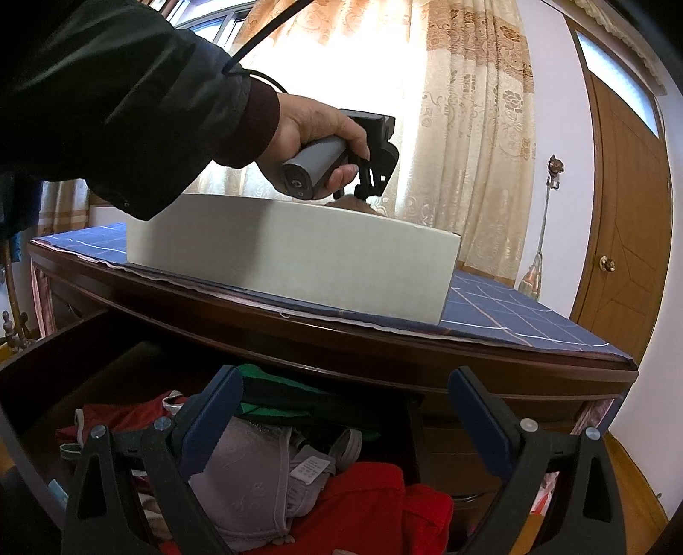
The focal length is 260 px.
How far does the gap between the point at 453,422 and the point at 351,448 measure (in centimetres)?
13.0

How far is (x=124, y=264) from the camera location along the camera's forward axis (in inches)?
8.97

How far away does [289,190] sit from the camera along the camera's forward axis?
0.207m

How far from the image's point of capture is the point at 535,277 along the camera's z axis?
2.335 feet

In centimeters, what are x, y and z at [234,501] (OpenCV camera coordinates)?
(-7.2, 13.6, 12.0)

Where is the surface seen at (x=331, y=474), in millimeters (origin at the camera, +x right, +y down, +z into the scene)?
(-10, 140, 168)

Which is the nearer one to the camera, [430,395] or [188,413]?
[188,413]

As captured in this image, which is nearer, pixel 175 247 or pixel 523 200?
pixel 175 247

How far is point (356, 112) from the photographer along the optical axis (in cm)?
22.9

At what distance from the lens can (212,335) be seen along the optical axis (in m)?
0.226

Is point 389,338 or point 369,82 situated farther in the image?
point 369,82

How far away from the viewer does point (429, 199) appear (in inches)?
26.86

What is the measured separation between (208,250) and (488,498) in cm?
44.3

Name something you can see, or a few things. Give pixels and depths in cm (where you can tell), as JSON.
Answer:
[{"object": "small white care tag", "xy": [310, 468], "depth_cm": 16.2}, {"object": "open drawer", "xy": [51, 366]}, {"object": "grey-lilac bra", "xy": [252, 482], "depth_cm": 13.3}]

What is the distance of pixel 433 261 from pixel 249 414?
0.199 metres

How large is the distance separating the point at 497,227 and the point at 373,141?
2.036 ft

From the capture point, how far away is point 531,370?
7.77 inches

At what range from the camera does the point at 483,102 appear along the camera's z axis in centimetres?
54.8
